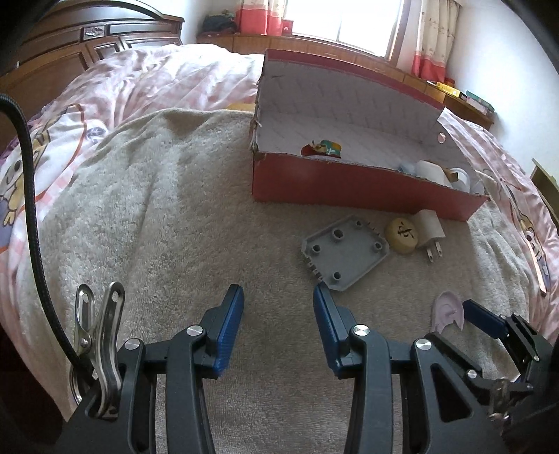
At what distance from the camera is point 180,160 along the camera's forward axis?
0.614 feet

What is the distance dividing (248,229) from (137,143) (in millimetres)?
174

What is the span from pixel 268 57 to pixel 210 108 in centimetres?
13.9

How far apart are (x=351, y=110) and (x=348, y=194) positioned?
17.3 centimetres

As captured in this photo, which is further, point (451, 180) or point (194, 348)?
point (451, 180)

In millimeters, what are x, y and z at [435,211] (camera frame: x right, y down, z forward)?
(162, -25, 181)

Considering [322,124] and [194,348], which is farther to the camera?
[322,124]

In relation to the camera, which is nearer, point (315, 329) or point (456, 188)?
point (315, 329)

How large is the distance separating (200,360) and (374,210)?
177 millimetres

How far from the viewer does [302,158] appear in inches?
5.25

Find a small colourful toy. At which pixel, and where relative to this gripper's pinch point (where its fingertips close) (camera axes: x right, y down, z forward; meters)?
(322, 148), offset (0.039, -0.111, 0.048)

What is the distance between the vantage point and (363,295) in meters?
0.140

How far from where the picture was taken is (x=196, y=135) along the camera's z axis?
21.5 centimetres

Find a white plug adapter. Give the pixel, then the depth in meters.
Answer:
(429, 229), 0.153 meters

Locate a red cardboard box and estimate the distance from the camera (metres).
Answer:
[356, 184], 0.153 metres

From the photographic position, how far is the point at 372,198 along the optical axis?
167mm

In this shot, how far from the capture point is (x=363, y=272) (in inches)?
5.61

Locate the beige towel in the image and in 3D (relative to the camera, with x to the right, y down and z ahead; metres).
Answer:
(157, 209), at (-0.097, -0.020, 0.150)

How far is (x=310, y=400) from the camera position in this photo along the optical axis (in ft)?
0.325

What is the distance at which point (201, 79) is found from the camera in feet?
1.026

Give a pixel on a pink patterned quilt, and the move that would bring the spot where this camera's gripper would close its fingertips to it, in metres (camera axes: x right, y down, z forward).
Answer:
[139,80], offset (-0.352, -0.421, 0.216)

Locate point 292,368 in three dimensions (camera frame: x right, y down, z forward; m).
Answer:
(0.008, 0.080, 0.110)
